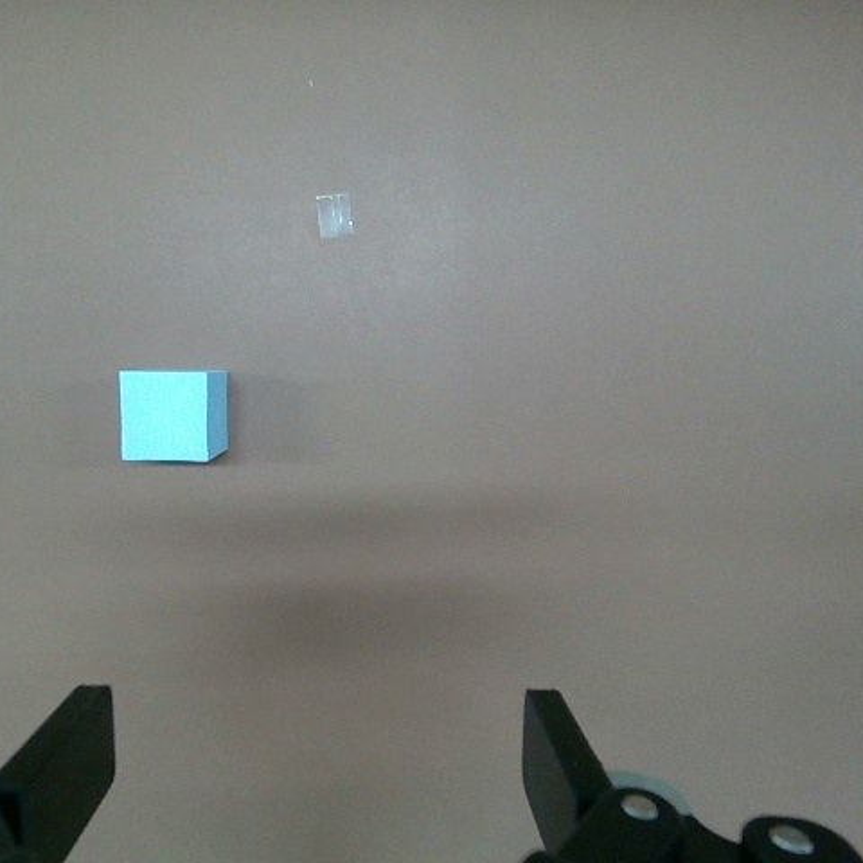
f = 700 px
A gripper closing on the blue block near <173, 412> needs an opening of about 7.3 cm.
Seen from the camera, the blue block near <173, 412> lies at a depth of 46.0 cm.
